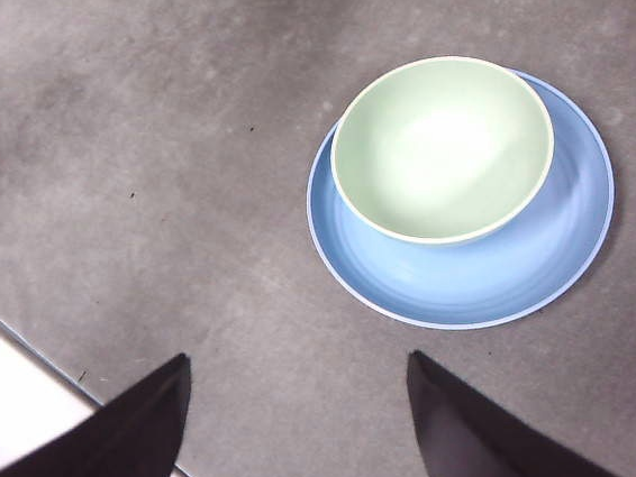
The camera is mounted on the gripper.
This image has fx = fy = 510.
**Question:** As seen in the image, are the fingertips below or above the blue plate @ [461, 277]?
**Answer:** below

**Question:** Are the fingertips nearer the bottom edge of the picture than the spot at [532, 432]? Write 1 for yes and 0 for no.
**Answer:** 0

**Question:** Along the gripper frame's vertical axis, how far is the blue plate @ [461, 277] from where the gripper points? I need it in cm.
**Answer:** 7.3 cm down

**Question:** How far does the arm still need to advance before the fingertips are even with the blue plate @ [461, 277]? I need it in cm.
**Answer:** 21.3 cm

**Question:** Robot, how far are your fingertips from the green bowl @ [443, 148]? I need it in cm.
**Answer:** 30.6 cm

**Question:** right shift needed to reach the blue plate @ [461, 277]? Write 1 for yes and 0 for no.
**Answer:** 1

